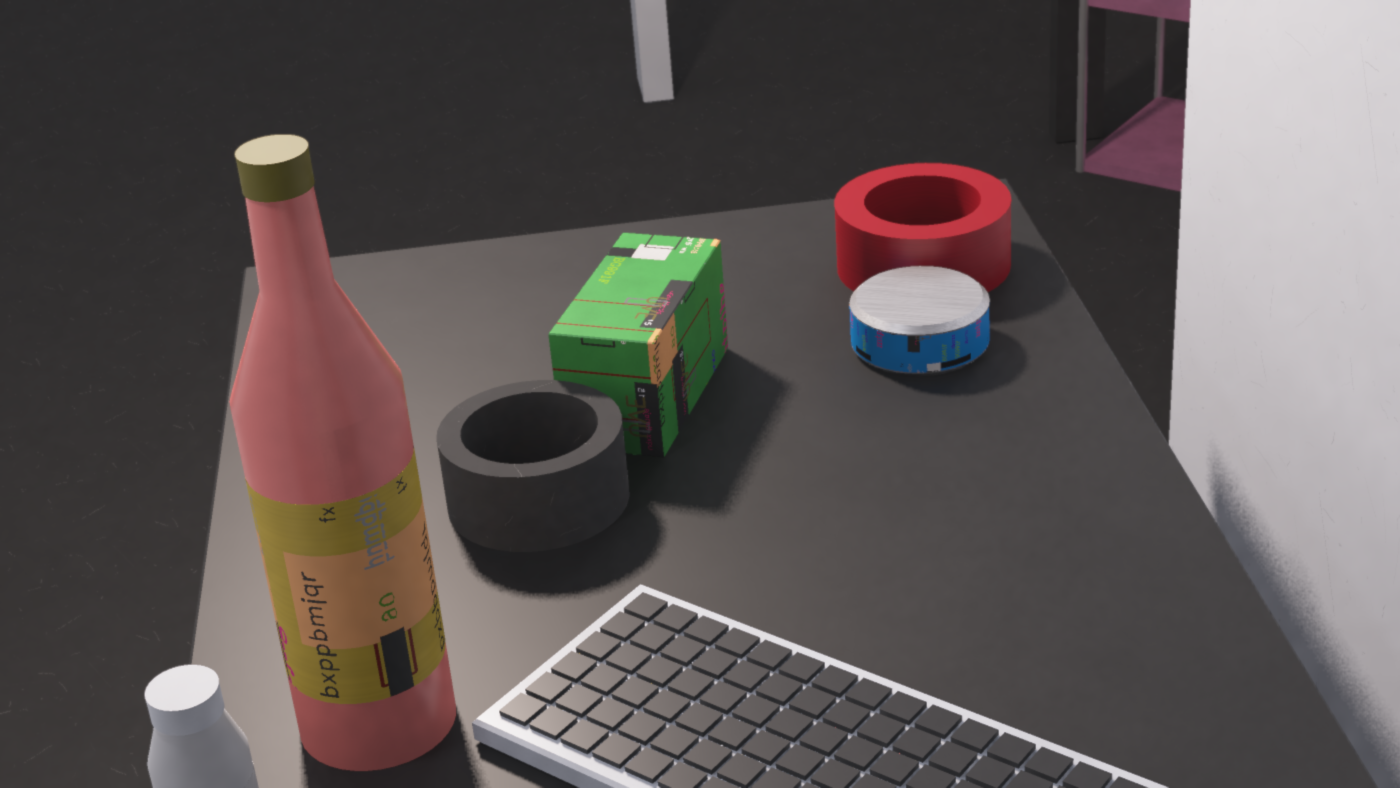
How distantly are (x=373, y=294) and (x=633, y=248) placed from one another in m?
0.228

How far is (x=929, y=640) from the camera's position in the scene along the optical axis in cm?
104.9

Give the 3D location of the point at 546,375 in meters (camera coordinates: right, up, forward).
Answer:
(-0.095, 0.011, 1.307)

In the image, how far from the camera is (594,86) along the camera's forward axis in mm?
3345

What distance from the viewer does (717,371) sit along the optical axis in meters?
1.296

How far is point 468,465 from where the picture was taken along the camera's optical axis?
1.131 meters

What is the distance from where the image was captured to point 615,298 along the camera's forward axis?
4.016 feet

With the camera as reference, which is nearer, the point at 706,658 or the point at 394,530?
the point at 394,530

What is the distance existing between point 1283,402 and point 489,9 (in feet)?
8.252

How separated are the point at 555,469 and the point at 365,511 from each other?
0.208m

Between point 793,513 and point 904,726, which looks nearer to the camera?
point 904,726

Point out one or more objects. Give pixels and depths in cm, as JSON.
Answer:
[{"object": "can", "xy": [920, 321], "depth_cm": 126.0}]

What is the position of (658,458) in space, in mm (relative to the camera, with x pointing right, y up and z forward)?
(-24, -37, 1214)

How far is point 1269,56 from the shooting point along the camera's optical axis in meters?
1.331

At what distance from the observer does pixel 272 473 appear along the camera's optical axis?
0.915 meters

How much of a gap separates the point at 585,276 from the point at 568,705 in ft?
1.569

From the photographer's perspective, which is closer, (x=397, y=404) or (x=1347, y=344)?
(x=397, y=404)

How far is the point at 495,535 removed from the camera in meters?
1.140
